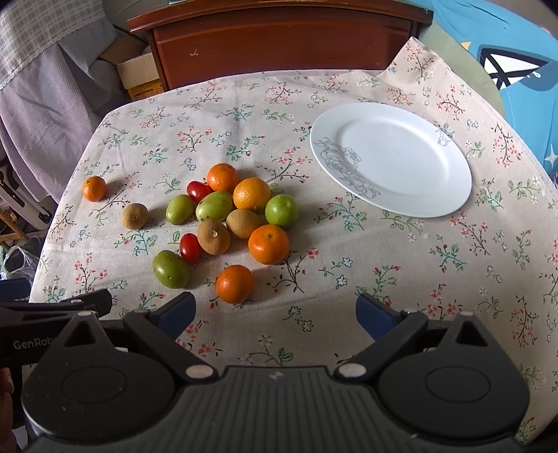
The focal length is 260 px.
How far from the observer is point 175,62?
1.131 ft

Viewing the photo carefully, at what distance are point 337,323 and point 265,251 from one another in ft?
0.261

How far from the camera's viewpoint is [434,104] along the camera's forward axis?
1.035 ft

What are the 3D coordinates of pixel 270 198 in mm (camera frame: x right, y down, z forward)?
(-5, -33, 234)

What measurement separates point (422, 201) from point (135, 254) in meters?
0.295

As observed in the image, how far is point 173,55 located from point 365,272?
0.429 metres

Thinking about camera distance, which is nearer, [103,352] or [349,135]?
[103,352]

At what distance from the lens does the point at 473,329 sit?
0.215 ft

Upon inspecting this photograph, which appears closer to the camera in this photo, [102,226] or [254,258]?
[254,258]

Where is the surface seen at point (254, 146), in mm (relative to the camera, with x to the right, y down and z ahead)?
(-25, -104, 296)

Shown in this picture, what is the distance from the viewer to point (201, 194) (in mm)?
244

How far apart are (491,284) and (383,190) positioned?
152 millimetres

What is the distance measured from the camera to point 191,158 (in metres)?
0.294

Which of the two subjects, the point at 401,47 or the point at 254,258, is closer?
the point at 254,258

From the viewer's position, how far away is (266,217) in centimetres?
22.3

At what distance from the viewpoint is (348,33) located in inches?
12.59

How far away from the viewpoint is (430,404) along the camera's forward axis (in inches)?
1.55
